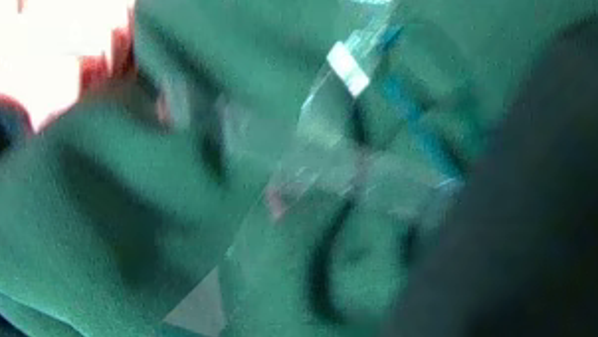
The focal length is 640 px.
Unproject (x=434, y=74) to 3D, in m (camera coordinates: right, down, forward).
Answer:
(0.033, -0.022, 0.152)

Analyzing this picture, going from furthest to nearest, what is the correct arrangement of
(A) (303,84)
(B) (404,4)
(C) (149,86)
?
1. (C) (149,86)
2. (A) (303,84)
3. (B) (404,4)

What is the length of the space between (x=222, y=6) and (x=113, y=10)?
0.05 m

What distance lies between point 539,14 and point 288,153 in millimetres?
72

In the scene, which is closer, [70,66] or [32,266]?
[32,266]

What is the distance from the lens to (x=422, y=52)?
152mm

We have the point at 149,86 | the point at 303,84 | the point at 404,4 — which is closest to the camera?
the point at 404,4

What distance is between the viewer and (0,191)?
0.17m

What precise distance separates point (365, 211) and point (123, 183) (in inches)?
2.49

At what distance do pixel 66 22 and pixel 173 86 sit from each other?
3.9 cm

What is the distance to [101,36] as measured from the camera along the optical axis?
201 millimetres

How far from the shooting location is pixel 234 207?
17.3cm

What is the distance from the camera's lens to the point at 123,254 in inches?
6.44

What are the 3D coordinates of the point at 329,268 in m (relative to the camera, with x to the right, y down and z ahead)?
(0.008, 0.024, 0.156)

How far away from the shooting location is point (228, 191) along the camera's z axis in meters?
0.18

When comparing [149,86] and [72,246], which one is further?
[149,86]

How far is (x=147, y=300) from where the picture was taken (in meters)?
0.16

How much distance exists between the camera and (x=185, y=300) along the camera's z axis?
159mm

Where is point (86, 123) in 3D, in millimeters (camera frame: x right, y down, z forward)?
(-56, -11, 185)

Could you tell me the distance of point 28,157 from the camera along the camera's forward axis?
0.585 feet

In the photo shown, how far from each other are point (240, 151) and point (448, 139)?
0.188 ft
